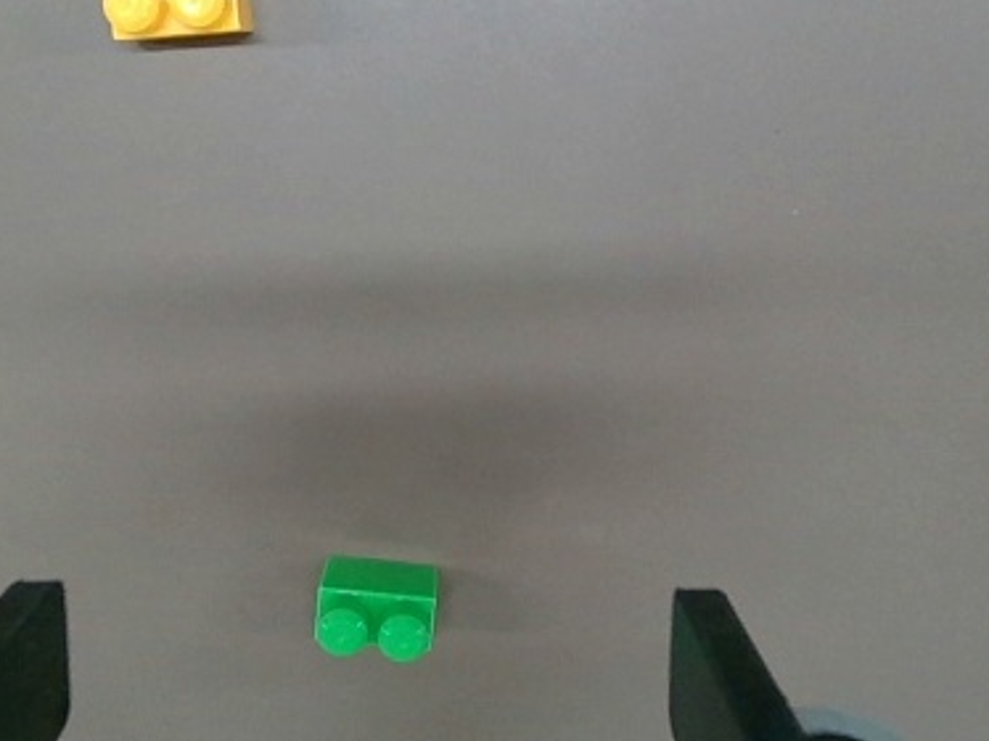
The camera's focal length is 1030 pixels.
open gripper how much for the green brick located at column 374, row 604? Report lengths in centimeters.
Around 4.3 cm.
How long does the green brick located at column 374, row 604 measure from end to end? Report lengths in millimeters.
Around 62 mm.
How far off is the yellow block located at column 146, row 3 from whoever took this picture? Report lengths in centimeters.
Around 49.8 cm.
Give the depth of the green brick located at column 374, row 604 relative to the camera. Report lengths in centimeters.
Around 54.1 cm.
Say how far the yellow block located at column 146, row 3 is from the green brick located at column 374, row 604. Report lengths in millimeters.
Around 329 mm.
